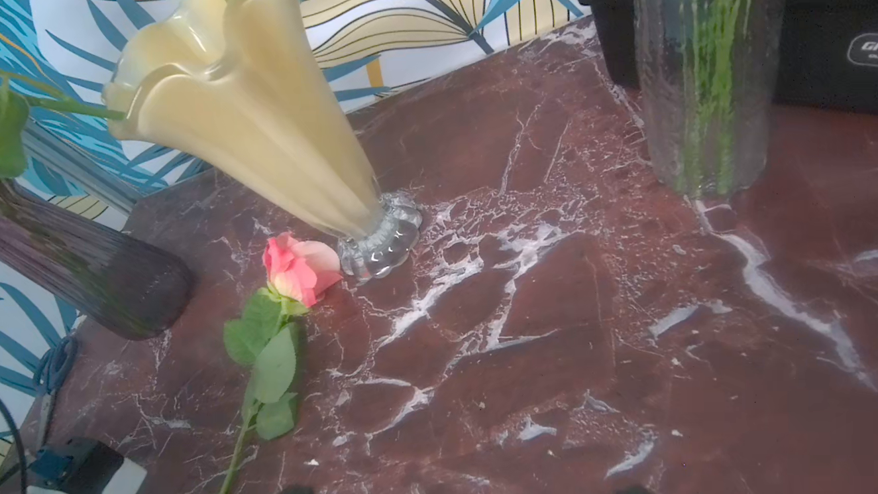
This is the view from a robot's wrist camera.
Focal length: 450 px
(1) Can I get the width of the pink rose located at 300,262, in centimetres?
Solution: 7.1 cm.
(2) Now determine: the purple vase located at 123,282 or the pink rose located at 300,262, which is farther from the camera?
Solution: The purple vase.
